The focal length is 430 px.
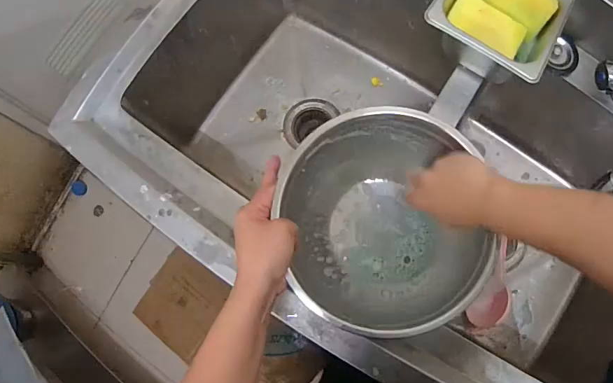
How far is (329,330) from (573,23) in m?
0.566

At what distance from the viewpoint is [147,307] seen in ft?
4.339

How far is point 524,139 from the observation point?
73.1 cm

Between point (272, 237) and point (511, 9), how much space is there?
0.431 m

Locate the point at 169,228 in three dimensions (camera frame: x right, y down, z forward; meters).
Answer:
(-0.175, 0.046, 0.532)

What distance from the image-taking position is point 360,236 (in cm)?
52.8

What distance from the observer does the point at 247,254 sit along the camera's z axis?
396 millimetres

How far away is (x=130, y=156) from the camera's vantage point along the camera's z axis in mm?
572

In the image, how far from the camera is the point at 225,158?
2.859ft

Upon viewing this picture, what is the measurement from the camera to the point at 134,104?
0.637 meters

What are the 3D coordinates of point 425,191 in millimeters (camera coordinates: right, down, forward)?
(125, 0, 443)

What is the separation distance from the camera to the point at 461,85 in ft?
1.818

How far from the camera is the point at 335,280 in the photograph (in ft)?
1.648

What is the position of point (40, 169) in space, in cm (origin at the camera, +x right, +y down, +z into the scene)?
(-88.8, -7.0, 124.0)

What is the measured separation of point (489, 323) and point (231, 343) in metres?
0.562

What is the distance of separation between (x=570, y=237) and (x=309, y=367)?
1.133 m
